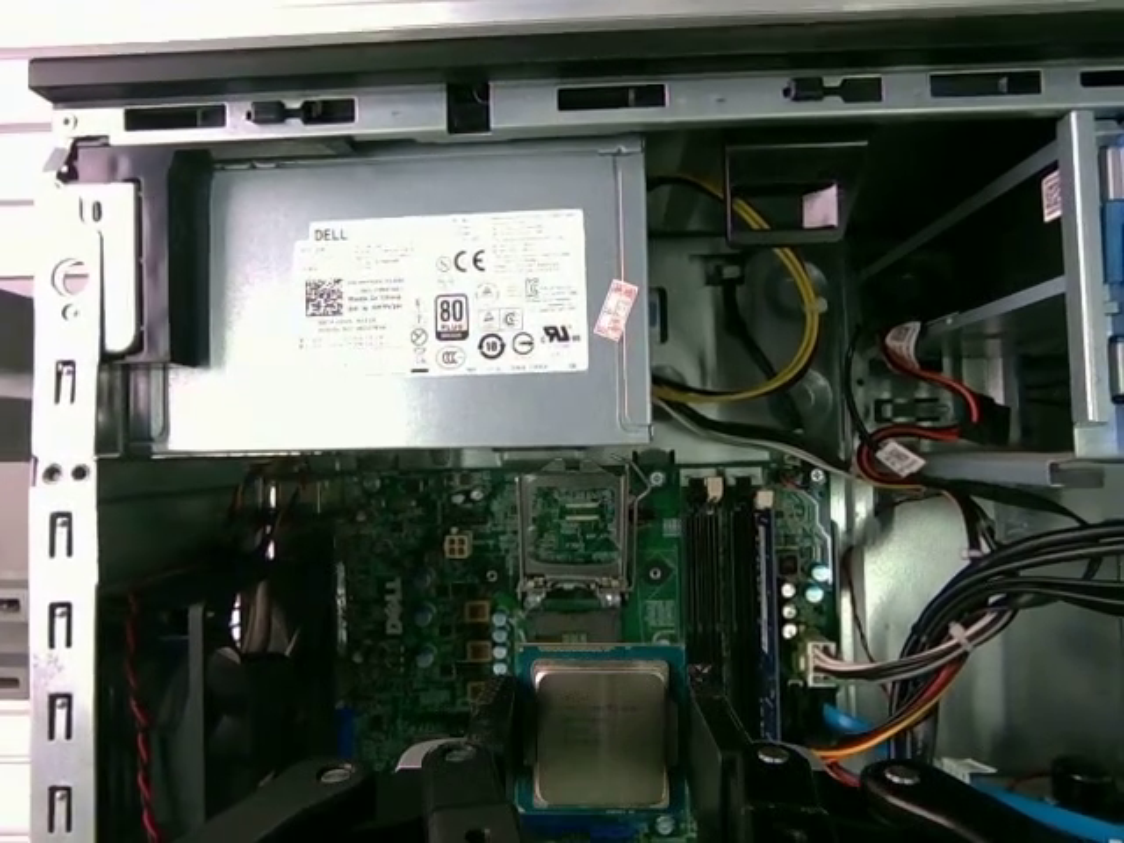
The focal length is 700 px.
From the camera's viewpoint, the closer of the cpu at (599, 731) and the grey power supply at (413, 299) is the cpu.
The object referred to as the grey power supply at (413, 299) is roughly 11.6 cm long.
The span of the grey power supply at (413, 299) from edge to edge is 7.8 cm.
